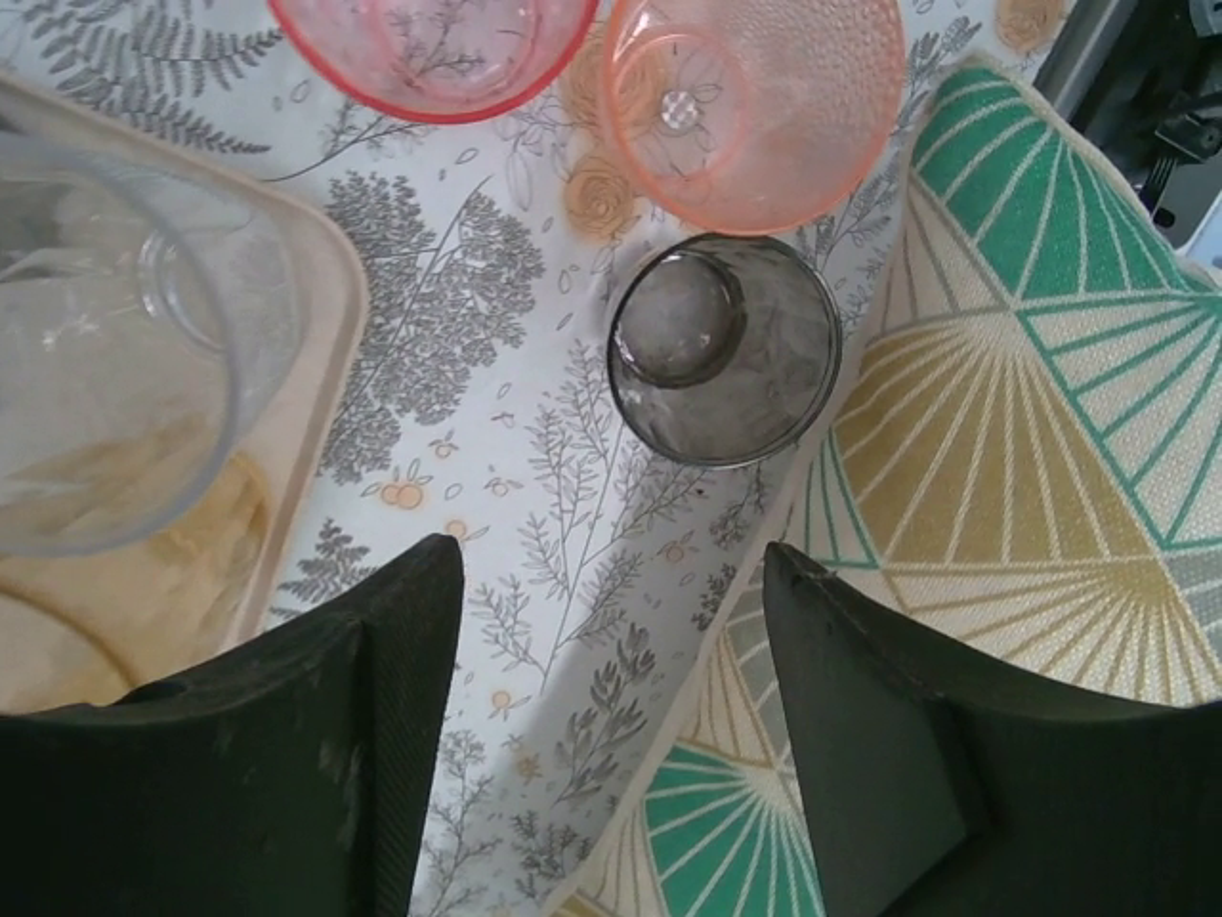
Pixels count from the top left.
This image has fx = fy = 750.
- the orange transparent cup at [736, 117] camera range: 27.8 cm
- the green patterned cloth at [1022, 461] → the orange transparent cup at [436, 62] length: 22.9 cm
